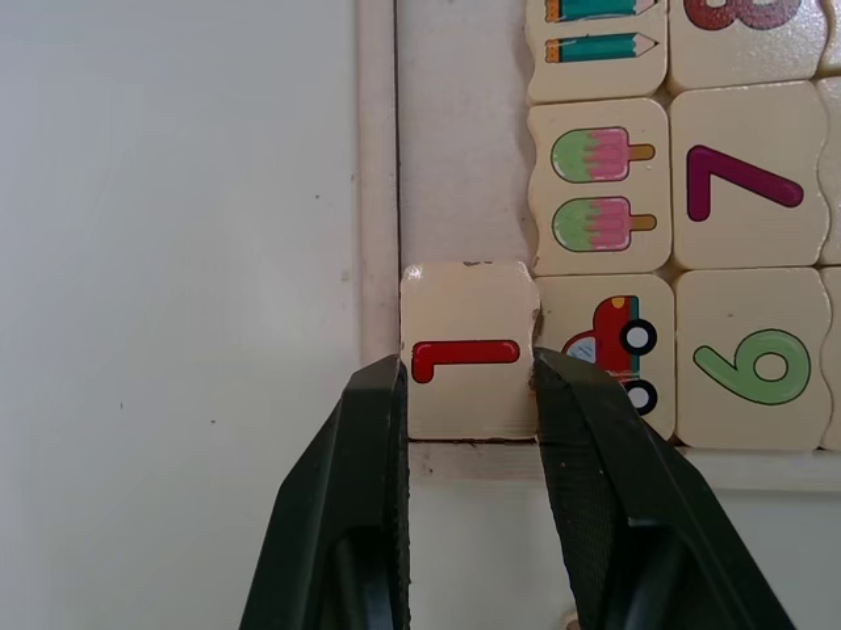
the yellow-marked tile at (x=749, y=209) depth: 99 mm.
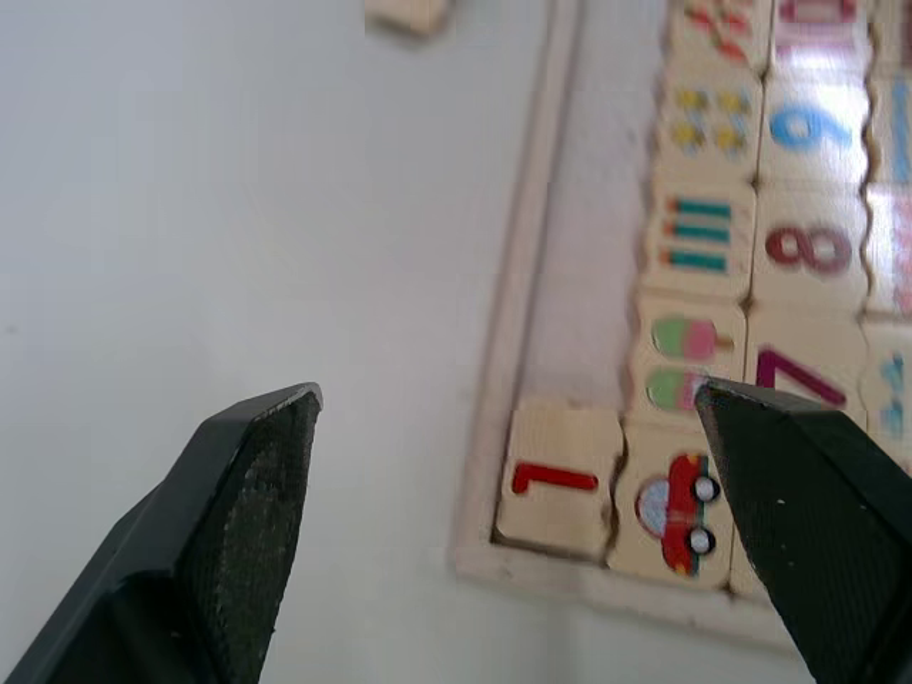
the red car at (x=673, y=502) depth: 134 mm.
